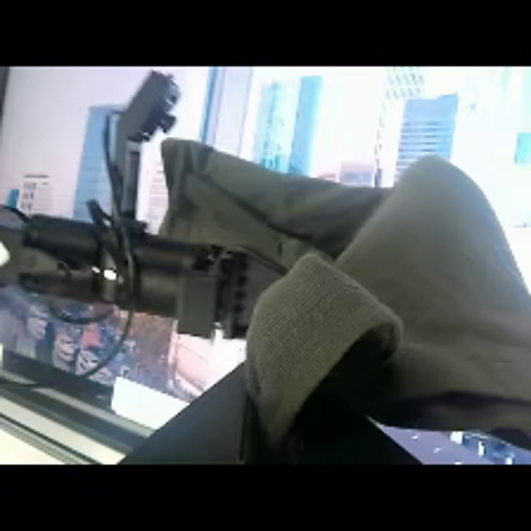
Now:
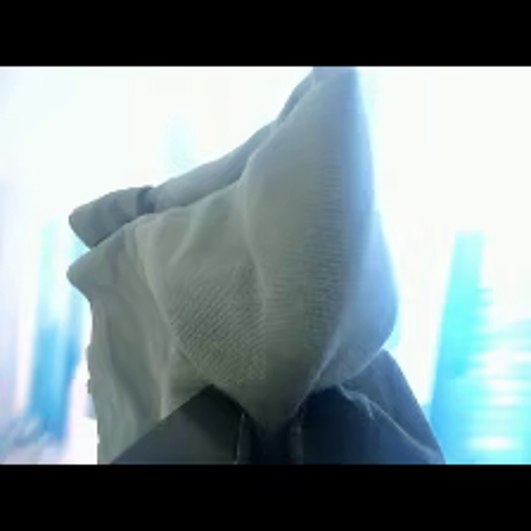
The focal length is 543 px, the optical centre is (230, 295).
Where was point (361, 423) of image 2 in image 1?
on the gripper
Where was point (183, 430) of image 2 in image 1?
on the gripper
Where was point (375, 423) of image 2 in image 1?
on the gripper
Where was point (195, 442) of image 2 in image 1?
on the gripper
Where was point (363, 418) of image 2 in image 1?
on the gripper
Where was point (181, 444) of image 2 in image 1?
on the gripper
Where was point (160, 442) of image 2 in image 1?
on the gripper
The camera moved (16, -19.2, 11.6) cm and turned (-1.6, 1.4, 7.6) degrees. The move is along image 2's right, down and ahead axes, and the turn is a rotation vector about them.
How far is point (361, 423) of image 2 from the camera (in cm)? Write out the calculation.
Same point in image 1: it moves with the camera, so can't triangulate
Depth: about 11.5 cm
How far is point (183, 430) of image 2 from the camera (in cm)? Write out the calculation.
Same point in image 1: it moves with the camera, so can't triangulate
Depth: about 11.1 cm
